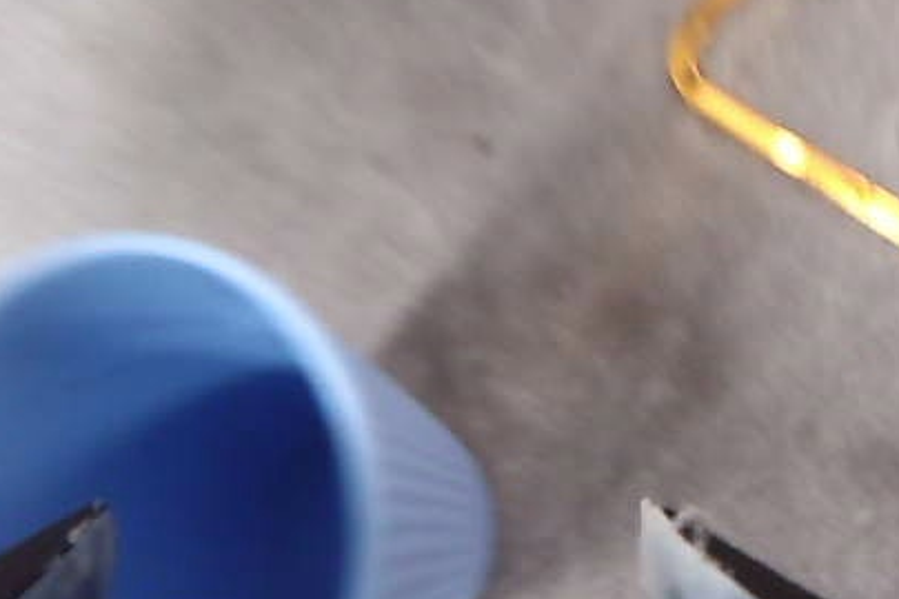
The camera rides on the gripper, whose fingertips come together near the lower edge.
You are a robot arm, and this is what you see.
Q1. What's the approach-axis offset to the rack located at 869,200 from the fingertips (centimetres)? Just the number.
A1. 9.9

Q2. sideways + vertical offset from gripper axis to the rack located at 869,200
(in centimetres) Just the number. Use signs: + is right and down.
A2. 9.7, -2.4

